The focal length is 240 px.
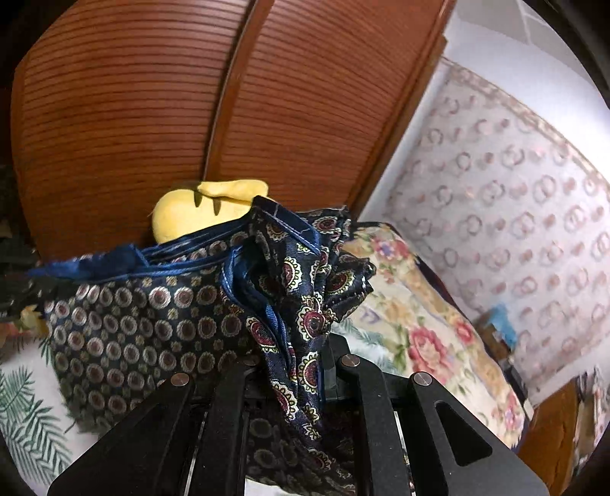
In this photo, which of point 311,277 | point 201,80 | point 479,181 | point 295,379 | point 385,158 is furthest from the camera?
point 479,181

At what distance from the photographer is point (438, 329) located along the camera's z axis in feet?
2.727

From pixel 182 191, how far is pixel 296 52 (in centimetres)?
50.6

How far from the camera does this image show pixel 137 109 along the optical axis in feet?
1.332

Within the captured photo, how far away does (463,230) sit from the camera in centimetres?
142.5

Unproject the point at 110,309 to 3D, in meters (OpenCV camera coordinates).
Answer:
(-0.175, 0.052, 0.160)

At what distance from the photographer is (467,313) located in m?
1.415

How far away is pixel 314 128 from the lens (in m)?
0.723

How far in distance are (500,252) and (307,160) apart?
1.465 m

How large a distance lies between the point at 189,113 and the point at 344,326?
73.2 cm

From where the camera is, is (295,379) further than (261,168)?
No

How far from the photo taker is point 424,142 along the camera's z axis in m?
1.548

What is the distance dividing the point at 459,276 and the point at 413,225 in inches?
22.56

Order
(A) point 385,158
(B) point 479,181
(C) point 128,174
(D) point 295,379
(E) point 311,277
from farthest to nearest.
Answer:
(B) point 479,181 → (A) point 385,158 → (C) point 128,174 → (E) point 311,277 → (D) point 295,379

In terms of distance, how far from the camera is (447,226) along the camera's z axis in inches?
60.17

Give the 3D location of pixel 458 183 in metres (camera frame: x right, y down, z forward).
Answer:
(1.181, -0.515, 1.395)

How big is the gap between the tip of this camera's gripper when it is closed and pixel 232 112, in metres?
0.626

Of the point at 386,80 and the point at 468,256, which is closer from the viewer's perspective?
the point at 386,80

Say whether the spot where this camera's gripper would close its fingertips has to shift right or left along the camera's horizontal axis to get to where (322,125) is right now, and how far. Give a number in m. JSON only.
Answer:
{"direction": "right", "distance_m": 0.078}

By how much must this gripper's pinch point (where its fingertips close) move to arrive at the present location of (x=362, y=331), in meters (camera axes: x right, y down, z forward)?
(0.192, 0.204, 0.544)

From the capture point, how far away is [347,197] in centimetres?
108.8

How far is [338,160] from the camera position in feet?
2.899

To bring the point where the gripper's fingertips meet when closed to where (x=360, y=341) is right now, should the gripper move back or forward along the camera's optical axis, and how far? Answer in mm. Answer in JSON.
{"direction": "forward", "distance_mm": 450}

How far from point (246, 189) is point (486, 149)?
166.9 centimetres

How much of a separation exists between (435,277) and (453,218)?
72.0 centimetres

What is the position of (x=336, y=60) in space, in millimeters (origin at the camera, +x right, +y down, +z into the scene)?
(118, -609, 552)

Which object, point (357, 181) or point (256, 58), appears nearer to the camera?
point (256, 58)
